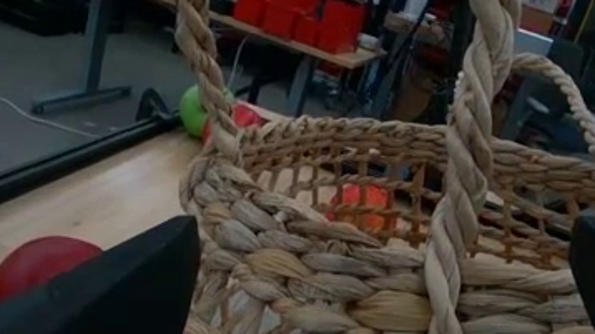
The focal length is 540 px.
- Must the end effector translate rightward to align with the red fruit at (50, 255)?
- No.
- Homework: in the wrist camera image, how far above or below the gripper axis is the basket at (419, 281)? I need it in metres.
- 0.022 m down.
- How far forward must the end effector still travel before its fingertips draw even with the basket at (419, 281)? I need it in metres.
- About 0.021 m.
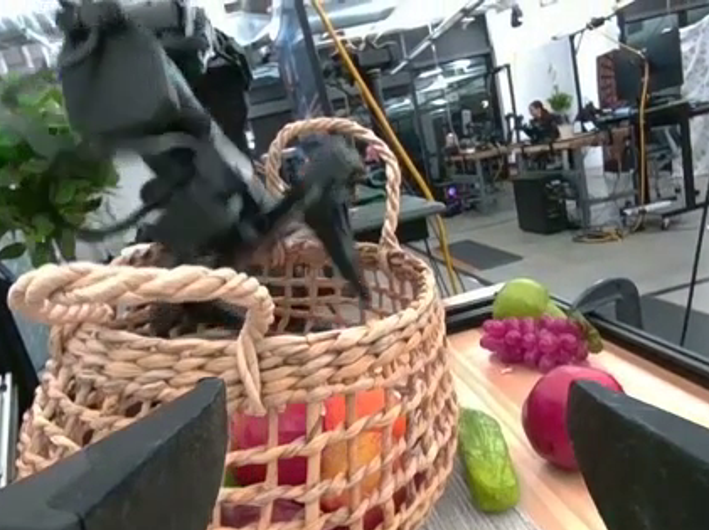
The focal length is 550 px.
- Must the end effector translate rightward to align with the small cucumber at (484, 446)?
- Yes.
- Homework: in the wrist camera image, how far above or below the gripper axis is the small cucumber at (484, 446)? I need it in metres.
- 0.191 m down.
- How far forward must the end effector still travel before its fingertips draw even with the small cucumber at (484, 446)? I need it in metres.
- About 0.255 m.
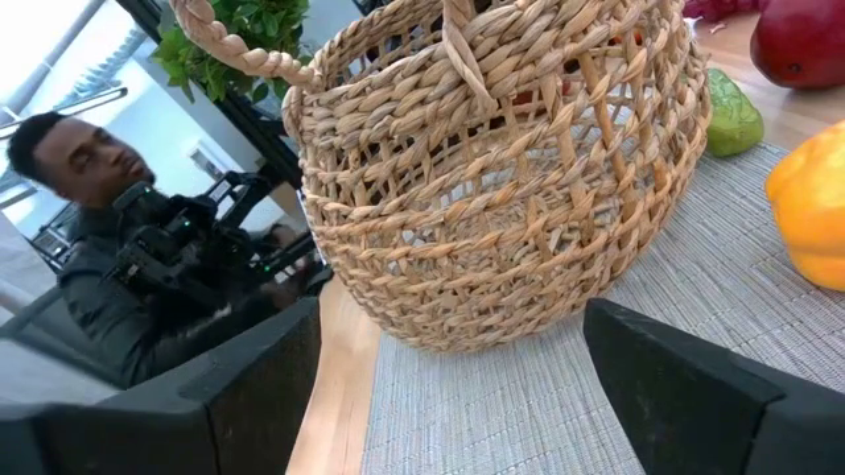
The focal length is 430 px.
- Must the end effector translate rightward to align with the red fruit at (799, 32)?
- Yes.
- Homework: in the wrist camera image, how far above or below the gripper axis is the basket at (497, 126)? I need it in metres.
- 0.036 m up.
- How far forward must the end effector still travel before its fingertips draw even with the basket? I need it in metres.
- About 0.108 m.
